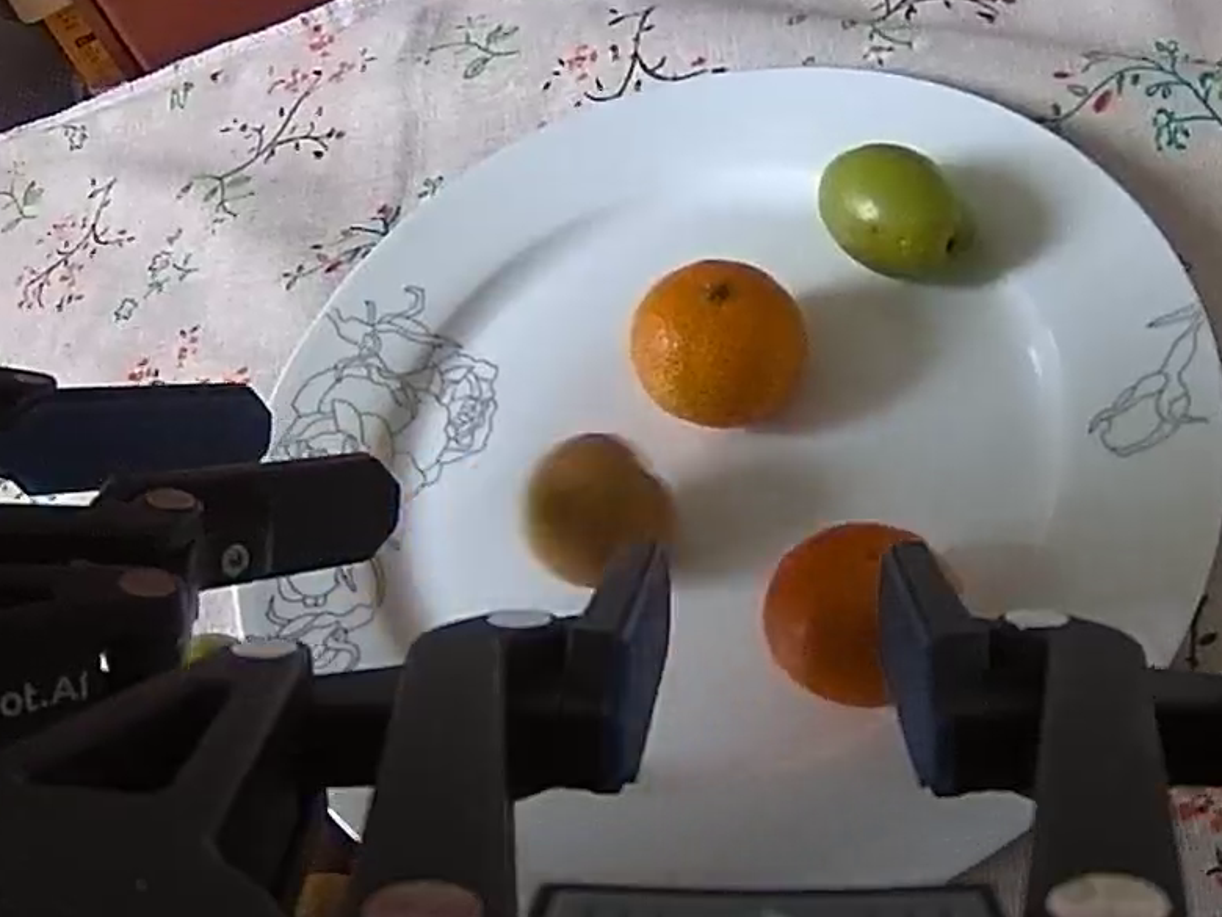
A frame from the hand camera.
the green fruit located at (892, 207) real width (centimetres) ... 2.7
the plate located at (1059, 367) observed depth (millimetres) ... 226
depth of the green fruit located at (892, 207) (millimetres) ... 238
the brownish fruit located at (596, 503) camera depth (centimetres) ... 21.1
